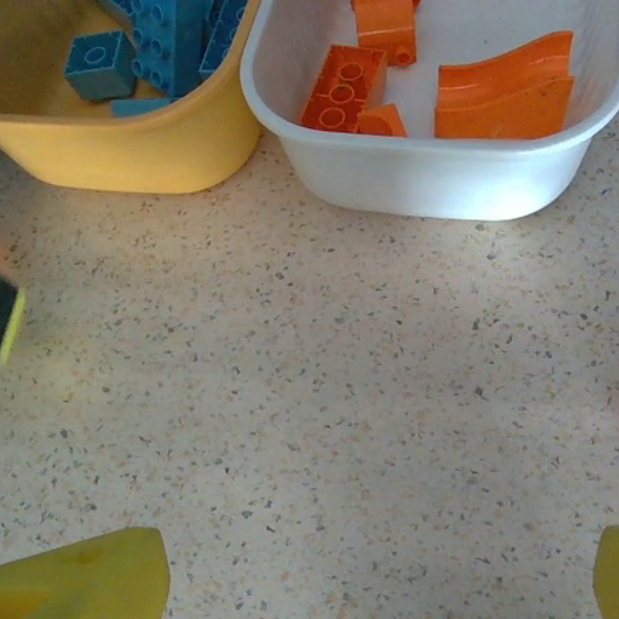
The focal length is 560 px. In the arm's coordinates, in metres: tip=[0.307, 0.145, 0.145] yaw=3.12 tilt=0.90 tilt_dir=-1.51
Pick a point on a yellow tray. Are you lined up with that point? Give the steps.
Yellow tray: pixel (100, 150)
Where the gripper would land if lowered straight down: (417, 585)
Offset right in the image: about -0.136 m
Offset up in the image: about 0.186 m
Image right, in the arm's axes = (cos(yaw), sin(yaw)) = (cos(3.12), sin(3.12)) = (-1.000, 0.022)
Image up, in the arm's axes = (-sin(yaw), cos(yaw)) = (-0.022, -1.000)
Move = offset right * image right + offset up * image up = -0.136 * (-1.000, 0.022) + 0.186 * (-0.022, -1.000) = (0.132, -0.189) m
Target = tip + move = (0.307, 0.145) + (0.132, -0.189) = (0.439, -0.044) m
Distance to move = sqrt(0.132^2 + (-0.189)^2) = 0.231 m
Lined up (within 0.02 m)? 0.231 >= 0.02, so no
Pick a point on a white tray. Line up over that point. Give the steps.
White tray: pixel (441, 177)
Where the gripper would land if lowered straight down: (417, 585)
Offset right in the image: about 0.020 m
Offset up in the image: about 0.154 m
Image right, in the arm's axes = (cos(yaw), sin(yaw)) = (cos(3.12), sin(3.12)) = (-1.000, 0.022)
Image up, in the arm's axes = (-sin(yaw), cos(yaw)) = (-0.022, -1.000)
Move = offset right * image right + offset up * image up = 0.020 * (-1.000, 0.022) + 0.154 * (-0.022, -1.000) = (-0.023, -0.154) m
Target = tip + move = (0.307, 0.145) + (-0.023, -0.154) = (0.284, -0.009) m
Distance to move = sqrt((-0.023)^2 + (-0.154)^2) = 0.156 m
Lined up before the move (within 0.02 m)? 0.156 >= 0.02, so no
